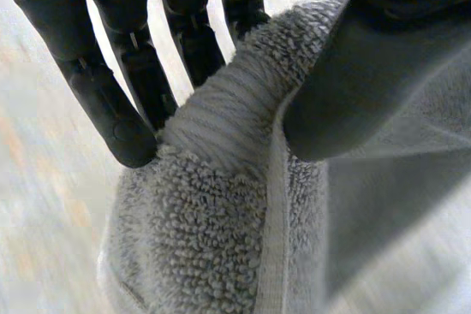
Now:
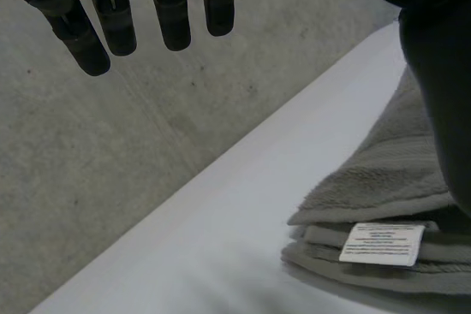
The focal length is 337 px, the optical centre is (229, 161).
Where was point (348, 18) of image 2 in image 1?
out of view
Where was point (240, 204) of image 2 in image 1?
out of view
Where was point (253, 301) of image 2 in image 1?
out of view
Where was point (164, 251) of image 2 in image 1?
out of view
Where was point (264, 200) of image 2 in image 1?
out of view
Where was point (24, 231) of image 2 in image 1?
out of view
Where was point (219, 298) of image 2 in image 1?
out of view
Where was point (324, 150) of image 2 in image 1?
out of view
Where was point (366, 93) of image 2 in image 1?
out of view
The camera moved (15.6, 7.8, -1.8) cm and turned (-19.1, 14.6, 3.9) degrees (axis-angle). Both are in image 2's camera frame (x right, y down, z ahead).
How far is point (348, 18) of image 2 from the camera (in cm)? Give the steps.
In image 1: out of view, so can't triangulate
Depth ≈ 87.1 cm
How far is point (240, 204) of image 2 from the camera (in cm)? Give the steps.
In image 1: out of view, so can't triangulate
Depth ≈ 45.8 cm
